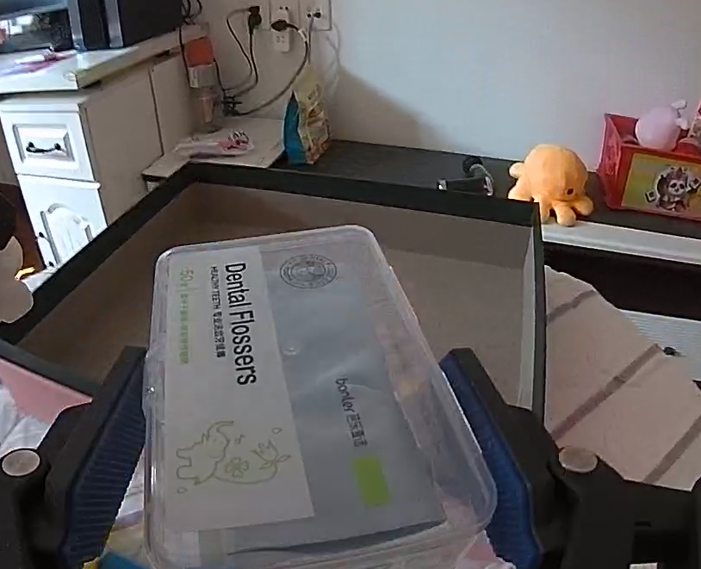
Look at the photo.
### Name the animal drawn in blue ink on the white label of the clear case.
An elephant, but it's drawn in green.

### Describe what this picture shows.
A gripper holds a clear plastic case of dental flossers in front of an open box, with a white cabinet, toys and plugged-in cables in the background.

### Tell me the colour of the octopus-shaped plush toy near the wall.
The octopus-shaped plush toy is orange.

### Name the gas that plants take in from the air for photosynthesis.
Carbon dioxide

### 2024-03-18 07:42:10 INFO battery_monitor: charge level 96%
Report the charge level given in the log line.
96%

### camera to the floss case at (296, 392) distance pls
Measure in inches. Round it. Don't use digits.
four inches

